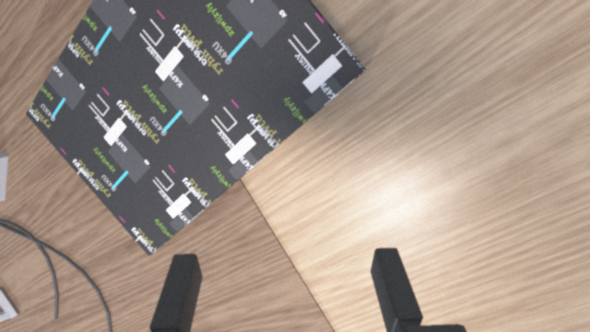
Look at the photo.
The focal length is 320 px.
Operator: Say the depth of point (454, 153). I need it in centimeters.
Robot: 17.9
Operator: Which has the lower depth value, the book seen at (184, 100) or point (353, 330)?
Robot: book seen at (184, 100)
Operator: Need the farther of point (523, 9) and point (442, 233) from the camera.
Robot: point (442, 233)
Operator: Guess how far point (452, 215) is from the lens. I need it in centimeters.
Robot: 18.9
Operator: Tell me whether point (139, 297) is closer to the camera than point (383, 196).
Robot: no
Operator: Find the distance between the book seen at (184, 100) and point (442, 233). I need it in centimeters.
Robot: 17.7
Operator: Straight-line distance, point (383, 196) to point (523, 9), in centimeters?
Robot: 11.6
